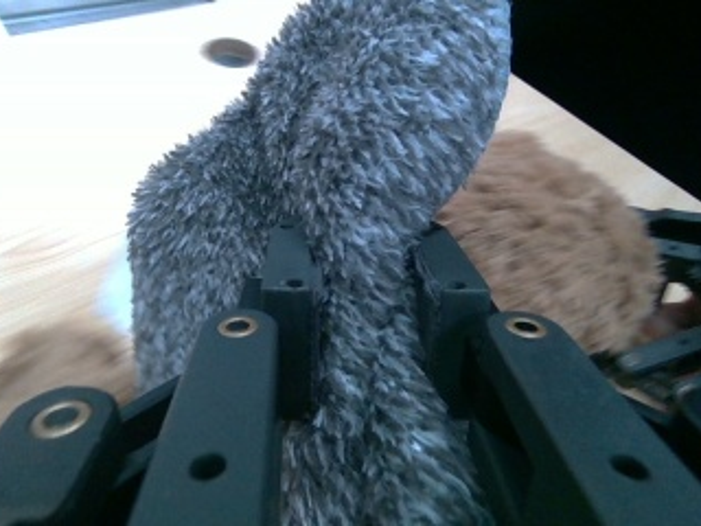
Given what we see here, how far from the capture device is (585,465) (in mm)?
51

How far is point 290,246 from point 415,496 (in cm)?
5.0

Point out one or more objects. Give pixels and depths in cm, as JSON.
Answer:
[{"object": "fuzzy grey knitted sock", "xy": [345, 165], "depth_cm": 9.6}]

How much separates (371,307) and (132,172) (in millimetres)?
270

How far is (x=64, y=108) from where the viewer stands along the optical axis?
0.329 m

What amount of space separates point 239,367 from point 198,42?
1.400 feet

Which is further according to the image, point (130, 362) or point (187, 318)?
point (130, 362)

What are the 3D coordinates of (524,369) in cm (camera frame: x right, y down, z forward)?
(2.4, 1.5, 6.7)

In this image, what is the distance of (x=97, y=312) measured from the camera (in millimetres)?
242

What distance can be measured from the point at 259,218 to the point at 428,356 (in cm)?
5.5

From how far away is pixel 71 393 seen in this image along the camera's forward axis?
6.2 centimetres

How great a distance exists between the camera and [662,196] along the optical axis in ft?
1.372

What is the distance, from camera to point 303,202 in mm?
100

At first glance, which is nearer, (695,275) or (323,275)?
(323,275)

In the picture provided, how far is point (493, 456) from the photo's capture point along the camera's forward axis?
0.072 m

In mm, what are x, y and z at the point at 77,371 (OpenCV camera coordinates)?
(-131, 52, 221)

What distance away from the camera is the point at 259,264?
0.369 feet

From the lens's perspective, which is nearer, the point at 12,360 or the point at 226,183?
the point at 226,183
